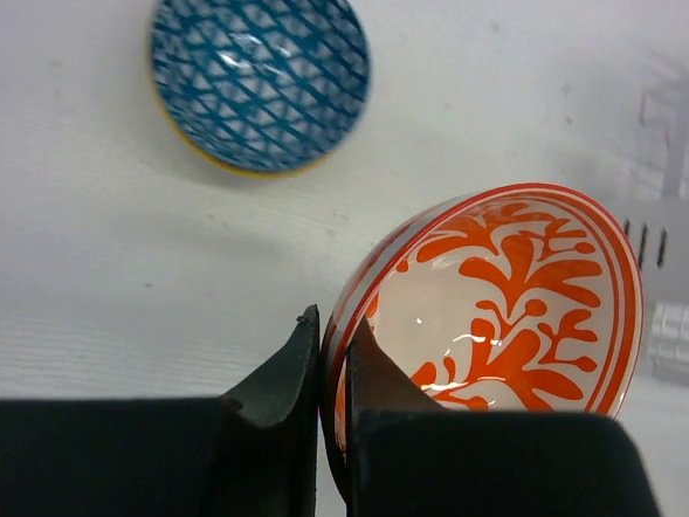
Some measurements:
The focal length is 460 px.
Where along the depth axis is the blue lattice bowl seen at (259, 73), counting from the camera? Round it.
12 in

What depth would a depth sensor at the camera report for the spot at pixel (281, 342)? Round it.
13 in

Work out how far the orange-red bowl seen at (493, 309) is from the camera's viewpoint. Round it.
7 in

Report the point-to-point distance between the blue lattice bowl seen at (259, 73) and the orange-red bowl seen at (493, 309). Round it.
8 in

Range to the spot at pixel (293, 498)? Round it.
4 in

